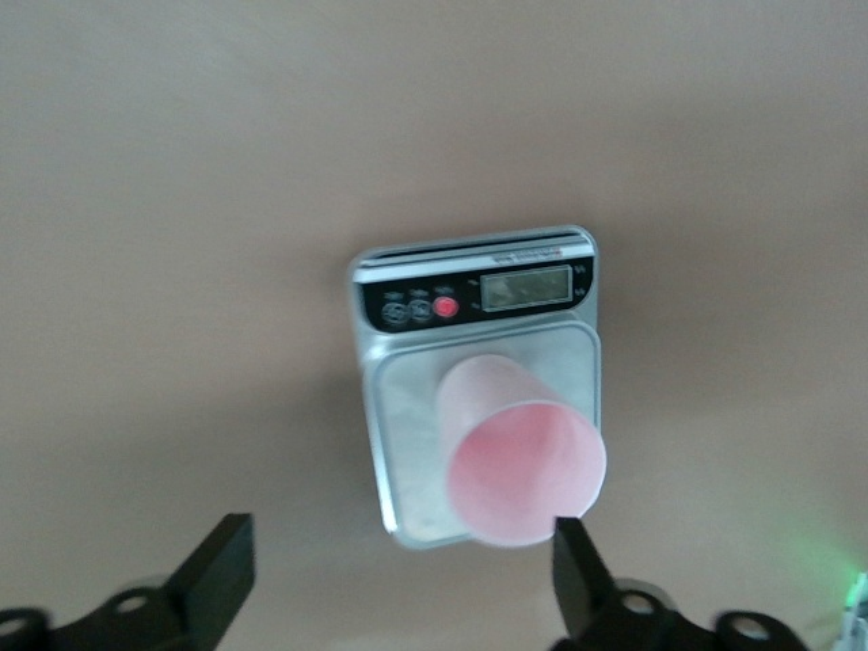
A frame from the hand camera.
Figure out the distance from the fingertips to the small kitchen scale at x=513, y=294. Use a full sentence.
The distance separating the small kitchen scale from the fingertips is 6.5 inches.
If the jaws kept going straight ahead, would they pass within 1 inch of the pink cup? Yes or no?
no
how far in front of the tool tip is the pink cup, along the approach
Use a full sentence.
Along the gripper's pointing direction, the pink cup lies ahead of the fingertips by 3.7 inches.
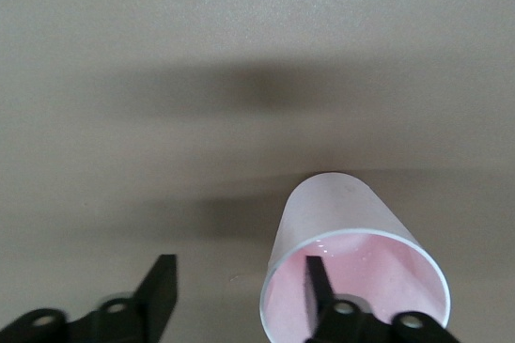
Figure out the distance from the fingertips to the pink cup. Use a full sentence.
The distance separating the pink cup from the fingertips is 2.0 inches.
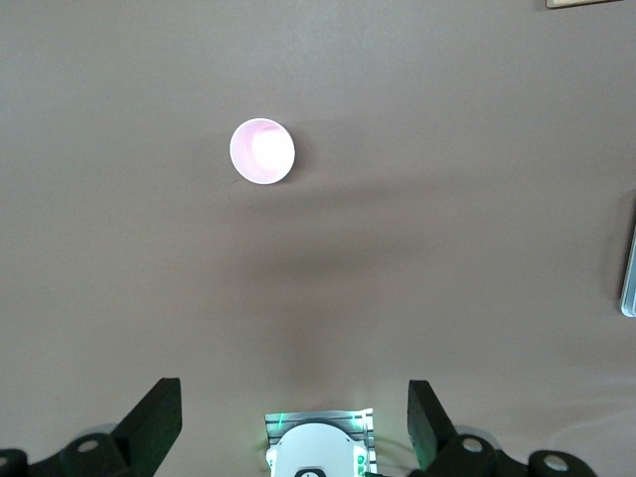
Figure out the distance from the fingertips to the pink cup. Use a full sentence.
The distance separating the pink cup from the fingertips is 15.8 inches.
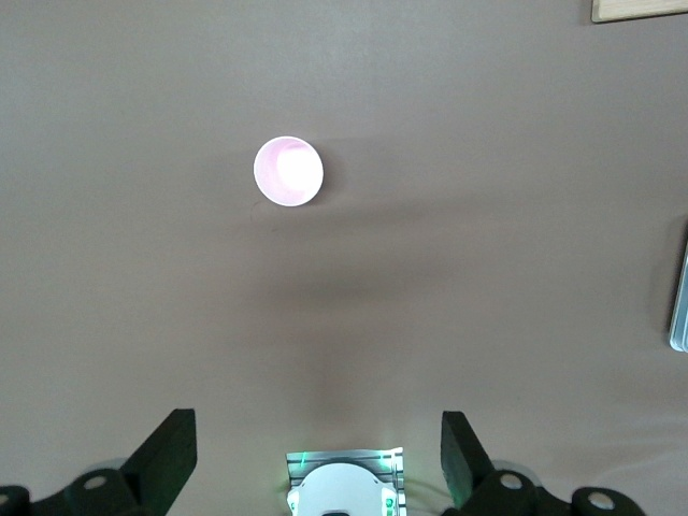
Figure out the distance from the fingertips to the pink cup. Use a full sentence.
The distance separating the pink cup from the fingertips is 15.9 inches.
